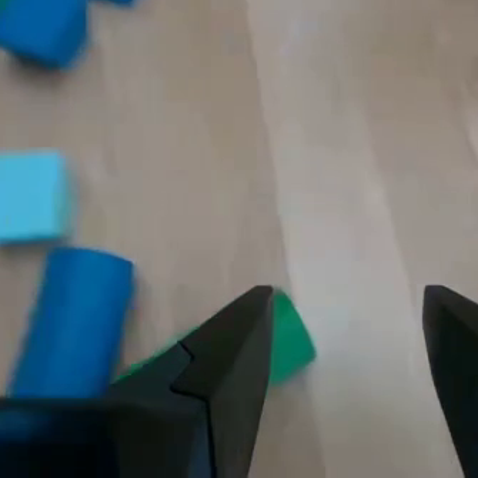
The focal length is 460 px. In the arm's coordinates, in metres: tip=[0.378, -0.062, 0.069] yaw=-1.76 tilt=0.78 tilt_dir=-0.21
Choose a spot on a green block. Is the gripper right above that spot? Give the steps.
Green block: pixel (291, 341)
Spot straight below the gripper: (329, 351)
Error right in the image ≈ -0.014 m
Error up in the image ≈ -0.002 m
Image right, in the arm's axes = (cos(yaw), sin(yaw)) = (cos(-1.76), sin(-1.76)) = (-0.188, -0.982)
Image up, in the arm's axes = (-sin(yaw), cos(yaw)) = (0.982, -0.188)
Move = error right × image right + error up × image up = -0.014 × (-0.188, -0.982) + (-0.002) × (0.982, -0.188) = (0.001, 0.014) m
New position = tip + move = (0.378, -0.062) + (0.001, 0.014) = (0.379, -0.048) m
Length of the move = √(0.001² + 0.014²) = 0.014 m
Lined up (within 0.02 m)? 0.014 < 0.02, so yes
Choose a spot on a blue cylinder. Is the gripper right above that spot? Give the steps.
Blue cylinder: pixel (72, 327)
Spot straight below the gripper: (329, 351)
Error right in the image ≈ -0.086 m
Error up in the image ≈ 0.002 m
Image right, in the arm's axes = (cos(yaw), sin(yaw)) = (cos(-1.76), sin(-1.76)) = (-0.188, -0.982)
Image up, in the arm's axes = (-sin(yaw), cos(yaw)) = (0.982, -0.188)
Move = error right × image right + error up × image up = -0.086 × (-0.188, -0.982) + 0.002 × (0.982, -0.188) = (0.018, 0.084) m
New position = tip + move = (0.378, -0.062) + (0.018, 0.084) = (0.396, 0.022) m
Length of the move = √(0.018² + 0.084²) = 0.086 m
Lined up (within 0.02 m)? 0.086 ≥ 0.02, so no
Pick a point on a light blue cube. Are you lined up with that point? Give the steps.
Light blue cube: pixel (22, 196)
Spot straight below the gripper: (329, 351)
Error right in the image ≈ -0.118 m
Error up in the image ≈ 0.052 m
Image right, in the arm's axes = (cos(yaw), sin(yaw)) = (cos(-1.76), sin(-1.76)) = (-0.188, -0.982)
Image up, in the arm's axes = (-sin(yaw), cos(yaw)) = (0.982, -0.188)
Move = error right × image right + error up × image up = -0.118 × (-0.188, -0.982) + 0.052 × (0.982, -0.188) = (0.073, 0.106) m
New position = tip + move = (0.378, -0.062) + (0.073, 0.106) = (0.451, 0.044) m
Length of the move = √(0.073² + 0.106²) = 0.129 m
Lined up (within 0.02 m)? 0.129 ≥ 0.02, so no
